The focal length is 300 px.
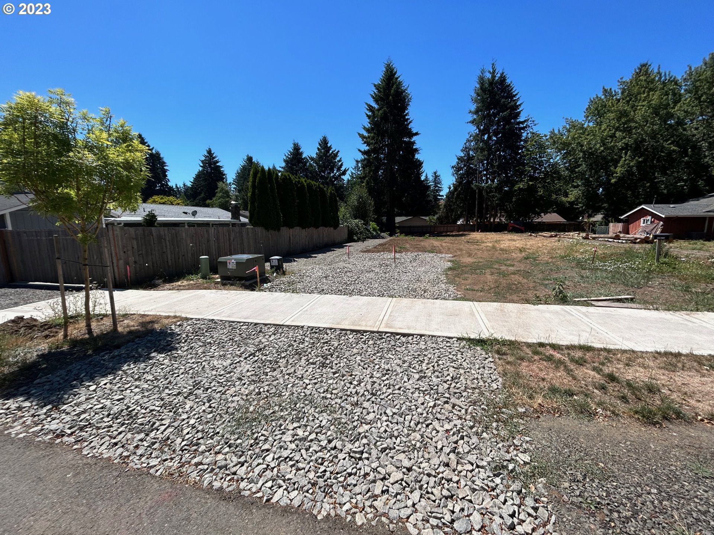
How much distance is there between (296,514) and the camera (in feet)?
6.79

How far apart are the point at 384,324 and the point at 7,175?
5977 mm

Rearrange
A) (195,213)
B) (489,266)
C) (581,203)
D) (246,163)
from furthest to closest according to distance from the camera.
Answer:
(246,163) → (581,203) → (195,213) → (489,266)

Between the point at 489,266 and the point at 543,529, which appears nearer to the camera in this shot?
the point at 543,529

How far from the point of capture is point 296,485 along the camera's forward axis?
2.30 metres

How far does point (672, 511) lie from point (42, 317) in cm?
930

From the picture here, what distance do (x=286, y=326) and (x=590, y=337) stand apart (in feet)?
16.9

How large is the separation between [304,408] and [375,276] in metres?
7.76

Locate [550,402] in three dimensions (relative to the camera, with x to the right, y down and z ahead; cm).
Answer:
(212, 148, 325)

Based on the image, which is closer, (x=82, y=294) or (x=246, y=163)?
(x=82, y=294)

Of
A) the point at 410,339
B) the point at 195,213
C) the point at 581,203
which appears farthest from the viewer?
the point at 581,203

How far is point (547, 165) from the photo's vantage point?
4225 cm

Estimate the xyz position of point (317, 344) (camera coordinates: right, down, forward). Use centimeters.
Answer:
(-64, 123, 473)

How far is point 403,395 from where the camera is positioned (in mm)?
3381

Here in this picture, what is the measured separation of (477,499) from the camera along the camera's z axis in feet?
7.00

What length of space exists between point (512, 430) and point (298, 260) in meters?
13.8

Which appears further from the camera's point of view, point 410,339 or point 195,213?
point 195,213

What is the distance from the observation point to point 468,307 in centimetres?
649

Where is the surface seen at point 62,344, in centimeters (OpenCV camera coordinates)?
(-468, 123, 470)

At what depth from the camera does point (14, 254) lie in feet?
30.3

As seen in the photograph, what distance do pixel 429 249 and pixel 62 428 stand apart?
2025 cm

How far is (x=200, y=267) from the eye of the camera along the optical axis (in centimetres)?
987

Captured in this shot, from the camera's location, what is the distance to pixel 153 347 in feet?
15.2
